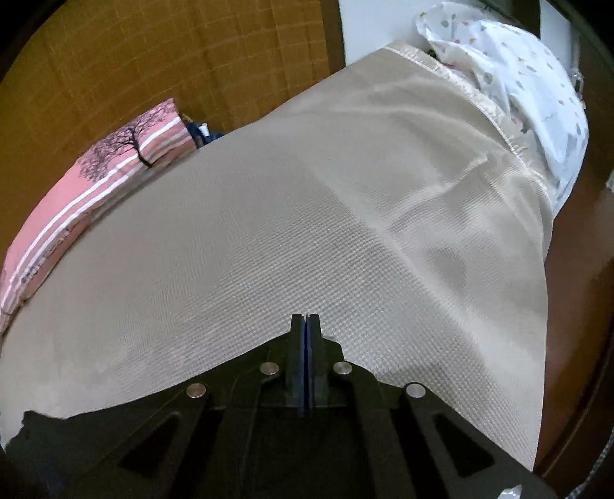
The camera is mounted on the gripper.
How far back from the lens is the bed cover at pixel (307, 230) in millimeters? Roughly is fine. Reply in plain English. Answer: The camera is separated from the bed cover at pixel (307, 230) by 209 millimetres.
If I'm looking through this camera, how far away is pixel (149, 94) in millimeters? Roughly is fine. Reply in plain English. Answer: Measured from the camera, pixel (149, 94) is 302 millimetres away.
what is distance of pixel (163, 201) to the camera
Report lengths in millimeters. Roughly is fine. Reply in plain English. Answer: Seen from the camera, pixel (163, 201) lies at a depth of 276 millimetres.
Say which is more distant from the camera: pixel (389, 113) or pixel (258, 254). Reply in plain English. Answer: For pixel (389, 113) versus pixel (258, 254), the deeper object is pixel (389, 113).
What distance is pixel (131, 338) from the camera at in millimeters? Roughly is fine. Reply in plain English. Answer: Pixel (131, 338) appears at a camera distance of 174 millimetres.
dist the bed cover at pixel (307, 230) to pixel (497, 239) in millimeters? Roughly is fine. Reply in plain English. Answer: The real-world distance between the bed cover at pixel (307, 230) and pixel (497, 239) is approximately 226 millimetres.
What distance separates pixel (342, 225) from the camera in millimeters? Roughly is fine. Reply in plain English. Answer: The camera sees pixel (342, 225) at a depth of 207 millimetres.
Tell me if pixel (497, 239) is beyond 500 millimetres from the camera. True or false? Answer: false
